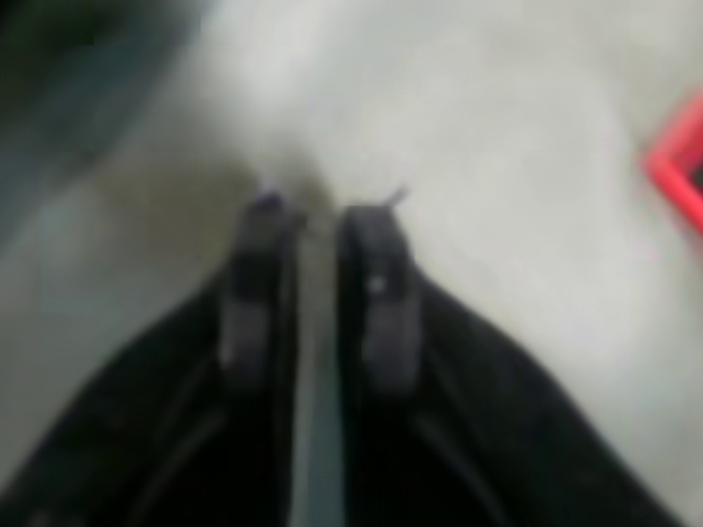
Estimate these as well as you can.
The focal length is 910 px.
Query: Calculate the distance from the surface at column 486, row 91 to the surface at column 174, row 236.
Result: around 5.3 cm
Query: What's the as-the-crow-flies distance from the surface at column 417, row 104 to the surface at column 121, row 199?
Result: around 4.7 cm
Query: How far is the surface at column 563, row 14 from the surface at column 374, row 124?
Result: around 3.5 cm
Query: the depth at the surface at column 563, row 14?
Result: around 14.6 cm
